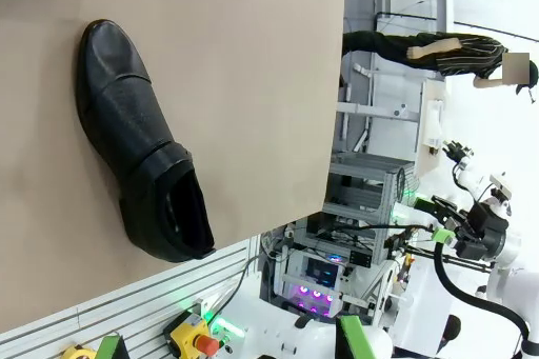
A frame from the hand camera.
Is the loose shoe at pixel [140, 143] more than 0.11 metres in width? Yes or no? no
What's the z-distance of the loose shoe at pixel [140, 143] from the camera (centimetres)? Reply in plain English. From where the picture was taken, the loose shoe at pixel [140, 143] is about 35.3 centimetres away.
